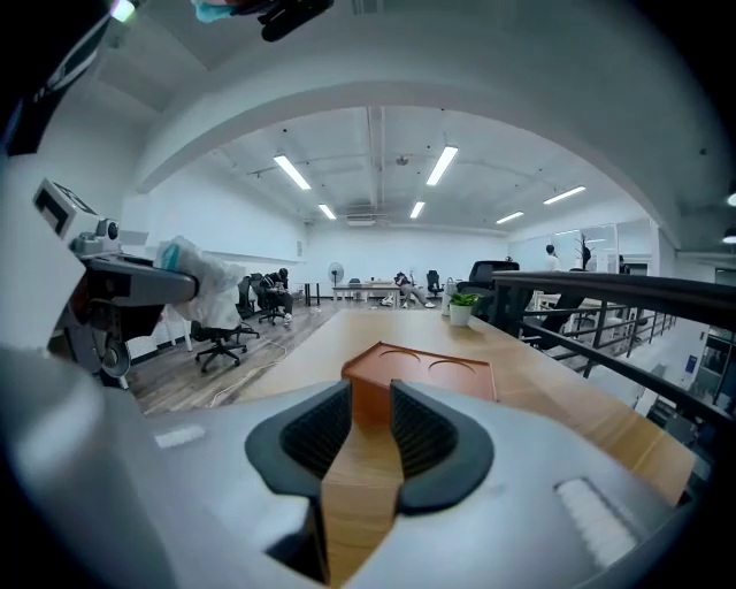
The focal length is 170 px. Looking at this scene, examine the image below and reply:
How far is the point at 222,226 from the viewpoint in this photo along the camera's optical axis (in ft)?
9.237

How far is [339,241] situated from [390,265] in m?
2.052

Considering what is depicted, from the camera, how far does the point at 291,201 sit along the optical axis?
471.5cm

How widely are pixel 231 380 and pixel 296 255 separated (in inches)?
202.75

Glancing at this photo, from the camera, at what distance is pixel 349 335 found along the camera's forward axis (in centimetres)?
67.0

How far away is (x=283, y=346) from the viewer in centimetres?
235.2

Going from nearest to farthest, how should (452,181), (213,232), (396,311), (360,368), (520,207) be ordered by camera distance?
(360,368) < (396,311) < (213,232) < (452,181) < (520,207)

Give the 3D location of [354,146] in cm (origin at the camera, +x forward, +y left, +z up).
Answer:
(268.0, 22.7, 278.4)

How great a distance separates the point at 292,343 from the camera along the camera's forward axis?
8.216 ft

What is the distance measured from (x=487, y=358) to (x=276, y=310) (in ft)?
13.539

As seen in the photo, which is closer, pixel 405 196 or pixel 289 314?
pixel 289 314

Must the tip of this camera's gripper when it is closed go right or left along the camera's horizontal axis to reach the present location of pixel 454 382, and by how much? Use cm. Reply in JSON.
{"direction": "right", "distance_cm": 14.5}

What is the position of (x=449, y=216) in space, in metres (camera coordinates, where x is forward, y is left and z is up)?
(5.744, -3.029, 2.872)

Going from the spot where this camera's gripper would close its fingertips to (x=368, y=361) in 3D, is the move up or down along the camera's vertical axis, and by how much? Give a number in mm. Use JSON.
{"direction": "down", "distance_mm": 77}

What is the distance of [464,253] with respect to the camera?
19.149 feet

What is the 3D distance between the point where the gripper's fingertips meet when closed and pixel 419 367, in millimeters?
228

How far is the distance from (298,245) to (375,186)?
132.74 inches

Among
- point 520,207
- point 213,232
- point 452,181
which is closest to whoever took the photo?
point 213,232

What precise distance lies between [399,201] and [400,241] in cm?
136.1

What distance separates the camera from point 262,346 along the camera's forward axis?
227.3cm

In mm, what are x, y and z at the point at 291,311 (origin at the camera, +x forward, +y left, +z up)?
(3534, 1609, -353)

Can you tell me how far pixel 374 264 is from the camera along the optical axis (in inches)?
242.67

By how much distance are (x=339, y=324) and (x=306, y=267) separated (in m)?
6.082

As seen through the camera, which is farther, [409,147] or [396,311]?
[409,147]

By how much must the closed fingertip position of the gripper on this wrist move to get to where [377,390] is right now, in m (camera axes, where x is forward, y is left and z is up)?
(0.146, -0.024, -0.098)

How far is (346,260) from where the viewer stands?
6233 millimetres

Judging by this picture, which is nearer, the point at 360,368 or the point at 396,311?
the point at 360,368
